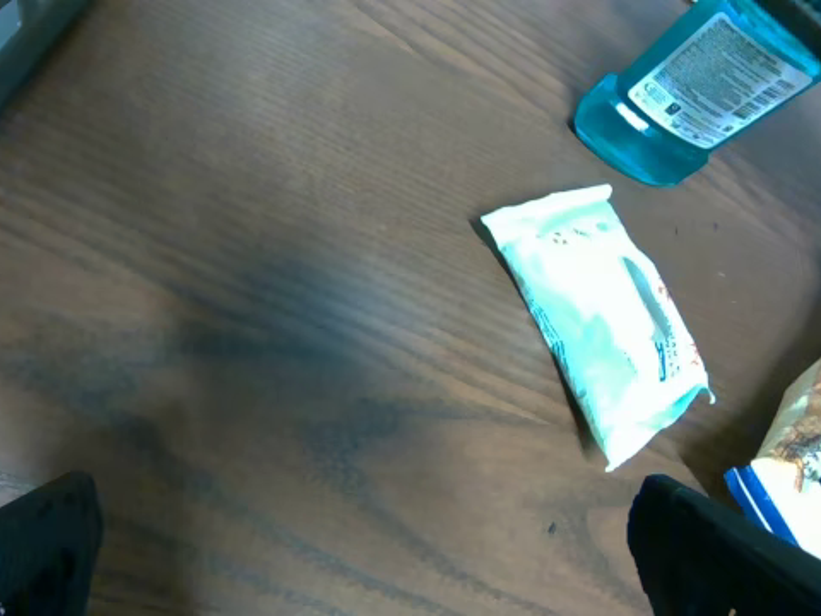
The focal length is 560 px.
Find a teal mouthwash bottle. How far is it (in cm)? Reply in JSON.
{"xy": [724, 67], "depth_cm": 25.7}
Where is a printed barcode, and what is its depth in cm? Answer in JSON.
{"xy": [777, 91], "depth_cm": 25.5}
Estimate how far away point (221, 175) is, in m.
0.22
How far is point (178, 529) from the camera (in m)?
0.17
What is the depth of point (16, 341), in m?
0.17
